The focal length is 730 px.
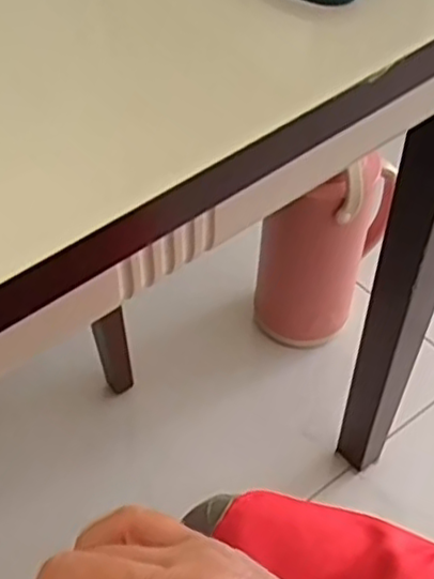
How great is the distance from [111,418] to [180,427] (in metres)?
0.108

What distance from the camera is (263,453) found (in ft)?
3.598

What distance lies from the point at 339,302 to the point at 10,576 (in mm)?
619

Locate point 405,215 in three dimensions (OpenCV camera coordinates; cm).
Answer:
(17.2, -6.6, 68.3)

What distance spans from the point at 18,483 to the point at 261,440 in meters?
0.372

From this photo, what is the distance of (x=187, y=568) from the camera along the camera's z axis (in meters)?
0.212

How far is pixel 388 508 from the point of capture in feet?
3.385

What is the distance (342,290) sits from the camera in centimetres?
108.8

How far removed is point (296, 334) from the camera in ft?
3.884

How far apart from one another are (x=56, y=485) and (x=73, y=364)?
0.186m

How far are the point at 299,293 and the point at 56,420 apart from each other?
16.48 inches

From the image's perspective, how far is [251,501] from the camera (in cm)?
50.5

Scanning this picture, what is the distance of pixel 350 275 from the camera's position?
1.064m

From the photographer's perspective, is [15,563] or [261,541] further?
[15,563]

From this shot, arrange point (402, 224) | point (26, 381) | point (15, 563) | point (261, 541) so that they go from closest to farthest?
point (261, 541)
point (402, 224)
point (15, 563)
point (26, 381)

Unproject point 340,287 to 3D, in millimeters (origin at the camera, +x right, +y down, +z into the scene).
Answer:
(181, -1, 1085)

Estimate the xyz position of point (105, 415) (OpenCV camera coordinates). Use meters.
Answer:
(-0.174, 0.197, 1.119)

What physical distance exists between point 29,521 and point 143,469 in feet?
0.614

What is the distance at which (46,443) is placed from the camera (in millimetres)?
1093

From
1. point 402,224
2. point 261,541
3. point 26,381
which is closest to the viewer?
point 261,541

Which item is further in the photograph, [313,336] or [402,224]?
[313,336]

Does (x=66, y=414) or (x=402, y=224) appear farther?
(x=66, y=414)

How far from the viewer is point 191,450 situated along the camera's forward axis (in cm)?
111.2
